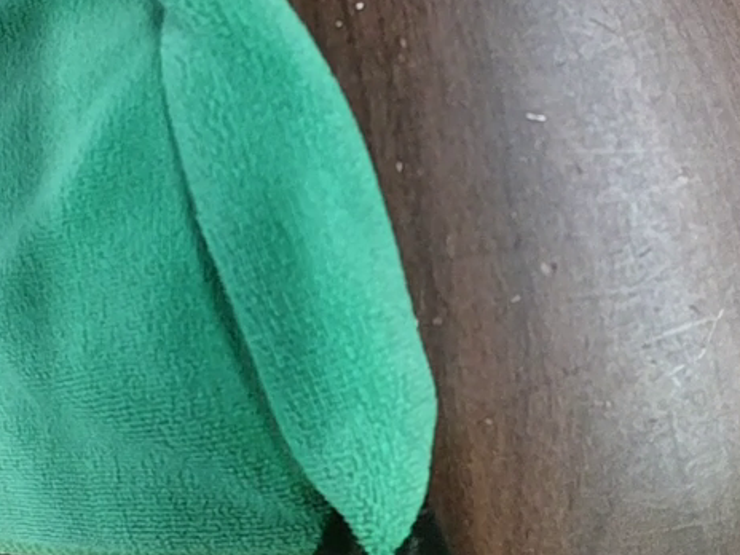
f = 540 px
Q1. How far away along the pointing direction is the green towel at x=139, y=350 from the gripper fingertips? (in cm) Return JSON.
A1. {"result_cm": 1.7}

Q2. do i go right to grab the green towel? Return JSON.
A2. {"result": false}

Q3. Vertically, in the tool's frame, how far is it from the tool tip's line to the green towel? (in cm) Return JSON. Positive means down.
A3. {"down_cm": -2.4}

